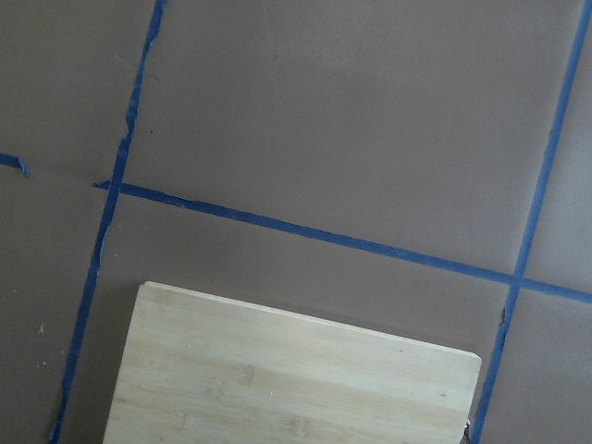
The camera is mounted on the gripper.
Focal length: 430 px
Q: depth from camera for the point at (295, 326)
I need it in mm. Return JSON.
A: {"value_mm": 399}
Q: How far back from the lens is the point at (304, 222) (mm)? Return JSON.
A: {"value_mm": 410}
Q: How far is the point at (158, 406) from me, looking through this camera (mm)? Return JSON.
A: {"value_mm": 390}
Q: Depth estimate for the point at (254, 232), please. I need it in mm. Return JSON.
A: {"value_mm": 407}
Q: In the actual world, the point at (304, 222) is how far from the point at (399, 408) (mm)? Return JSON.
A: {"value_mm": 199}
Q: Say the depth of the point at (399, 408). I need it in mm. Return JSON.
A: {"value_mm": 407}
